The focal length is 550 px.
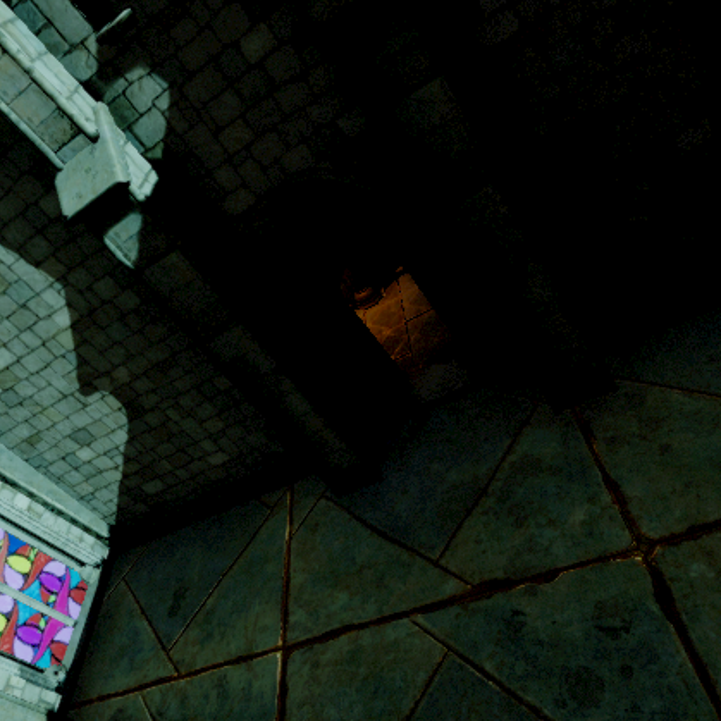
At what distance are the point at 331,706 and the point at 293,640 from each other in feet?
3.11

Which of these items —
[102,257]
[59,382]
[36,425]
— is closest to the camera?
[102,257]

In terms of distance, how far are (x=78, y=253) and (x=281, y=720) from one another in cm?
599

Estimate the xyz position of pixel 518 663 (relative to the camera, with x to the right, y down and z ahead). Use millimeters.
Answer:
(1448, 2819, 5709)

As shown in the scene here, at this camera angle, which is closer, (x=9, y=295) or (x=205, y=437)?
(x=9, y=295)

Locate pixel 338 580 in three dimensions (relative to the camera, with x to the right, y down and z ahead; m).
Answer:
(-0.34, 2.75, 7.32)

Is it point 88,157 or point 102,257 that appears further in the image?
point 102,257

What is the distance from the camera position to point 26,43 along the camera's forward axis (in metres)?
4.78

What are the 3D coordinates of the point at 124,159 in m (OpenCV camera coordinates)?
(-2.49, -2.13, 5.39)

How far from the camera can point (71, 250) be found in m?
6.52

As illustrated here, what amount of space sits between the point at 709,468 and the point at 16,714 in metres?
9.07

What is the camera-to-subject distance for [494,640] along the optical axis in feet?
19.5

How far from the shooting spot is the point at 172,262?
586cm

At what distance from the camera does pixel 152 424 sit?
842 centimetres

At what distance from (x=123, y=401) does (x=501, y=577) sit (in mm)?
5649

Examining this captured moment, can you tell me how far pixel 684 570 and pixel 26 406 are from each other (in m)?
8.59

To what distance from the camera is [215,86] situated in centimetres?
538

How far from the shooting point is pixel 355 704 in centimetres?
626

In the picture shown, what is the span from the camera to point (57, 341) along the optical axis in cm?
741

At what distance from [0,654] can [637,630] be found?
329 inches

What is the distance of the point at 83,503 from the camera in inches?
379

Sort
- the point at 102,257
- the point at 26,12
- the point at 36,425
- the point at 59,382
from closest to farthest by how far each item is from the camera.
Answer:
the point at 26,12
the point at 102,257
the point at 59,382
the point at 36,425

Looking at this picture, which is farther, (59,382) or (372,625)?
(59,382)
